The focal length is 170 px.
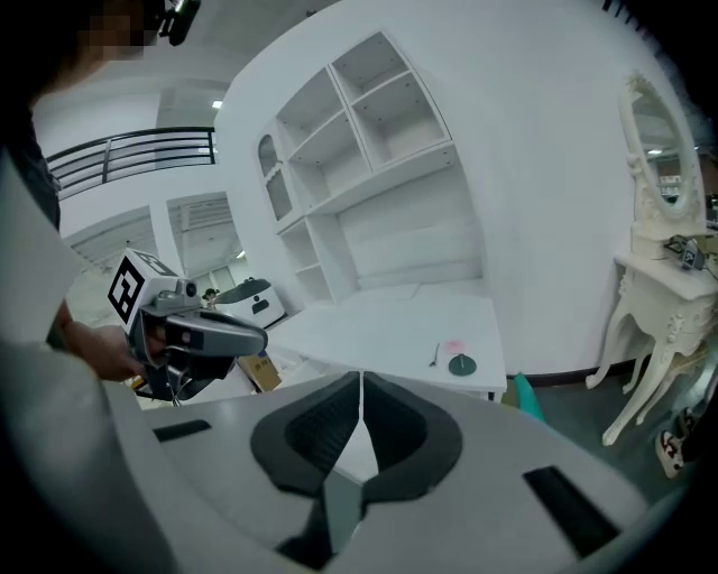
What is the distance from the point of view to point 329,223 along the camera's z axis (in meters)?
0.91

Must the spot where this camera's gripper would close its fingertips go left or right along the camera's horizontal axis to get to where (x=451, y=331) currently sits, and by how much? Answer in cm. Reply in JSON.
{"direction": "right", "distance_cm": 24.7}

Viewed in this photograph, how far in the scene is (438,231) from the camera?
2.357 ft

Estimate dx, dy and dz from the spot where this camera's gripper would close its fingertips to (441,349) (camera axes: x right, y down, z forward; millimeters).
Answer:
(196, 92, 261)

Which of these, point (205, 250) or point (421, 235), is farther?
point (205, 250)

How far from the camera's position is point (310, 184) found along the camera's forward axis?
32.14 inches

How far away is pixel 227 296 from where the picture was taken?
1.18 m

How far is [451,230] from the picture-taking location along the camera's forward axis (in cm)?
68.3

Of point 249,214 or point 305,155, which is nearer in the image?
point 305,155

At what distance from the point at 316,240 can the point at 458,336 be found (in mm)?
747

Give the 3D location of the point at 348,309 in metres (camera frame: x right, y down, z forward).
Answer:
(-0.064, 0.105, 0.810)

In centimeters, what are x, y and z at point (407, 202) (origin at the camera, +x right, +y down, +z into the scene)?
(22.0, -41.0, 74.2)

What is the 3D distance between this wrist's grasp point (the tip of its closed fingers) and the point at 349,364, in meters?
0.35

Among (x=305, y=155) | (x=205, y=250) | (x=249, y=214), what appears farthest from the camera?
(x=205, y=250)

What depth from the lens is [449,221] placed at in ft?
2.21

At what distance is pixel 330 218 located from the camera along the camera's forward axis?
36.20 inches

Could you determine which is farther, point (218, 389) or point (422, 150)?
point (218, 389)

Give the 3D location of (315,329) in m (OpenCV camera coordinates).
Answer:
(-0.199, 0.178, 0.711)

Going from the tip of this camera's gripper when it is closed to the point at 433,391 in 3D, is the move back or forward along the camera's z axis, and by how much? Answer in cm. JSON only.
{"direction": "back", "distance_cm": 3.5}

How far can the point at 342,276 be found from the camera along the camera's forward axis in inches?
37.53

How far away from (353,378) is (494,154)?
0.64 metres

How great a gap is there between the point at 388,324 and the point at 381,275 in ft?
1.42

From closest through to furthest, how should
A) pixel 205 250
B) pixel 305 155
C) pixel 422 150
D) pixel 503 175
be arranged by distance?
pixel 503 175, pixel 422 150, pixel 305 155, pixel 205 250

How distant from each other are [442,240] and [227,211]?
3.31 m

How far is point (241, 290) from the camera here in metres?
1.23

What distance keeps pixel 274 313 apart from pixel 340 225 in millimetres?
990

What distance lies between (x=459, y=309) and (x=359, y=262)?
655mm
